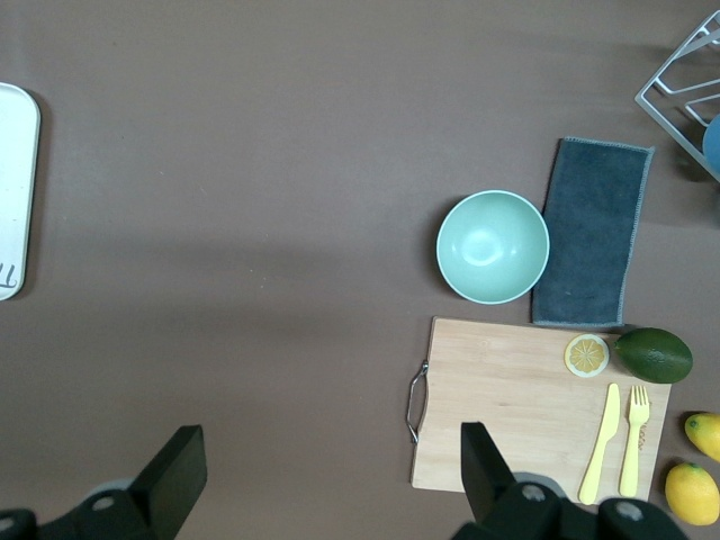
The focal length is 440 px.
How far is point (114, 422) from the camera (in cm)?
57.6
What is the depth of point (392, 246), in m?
0.557
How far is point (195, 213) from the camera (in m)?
0.546
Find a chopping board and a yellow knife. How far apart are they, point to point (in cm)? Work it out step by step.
Chopping board: pixel (498, 376), depth ≈ 56.9 cm
Yellow knife: pixel (611, 416), depth ≈ 57.8 cm
Offset in the image plane ≈ 16.5 cm
Depth offset = 57.8 - 56.9 = 0.9 cm
Total distance = sqrt(offset in the image plane^2 + depth offset^2) = sqrt(16.5^2 + 0.9^2) = 16.5 cm
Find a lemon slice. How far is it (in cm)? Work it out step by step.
Location: (586, 353)
Opposite edges: (565, 356), (609, 356)
Span in the image = 609 - 565 = 44 px
Actual span ≈ 5.8 cm
Depth = focal length * actual span / span in the image = 440 * 5.8 / 44 = 58.0 cm
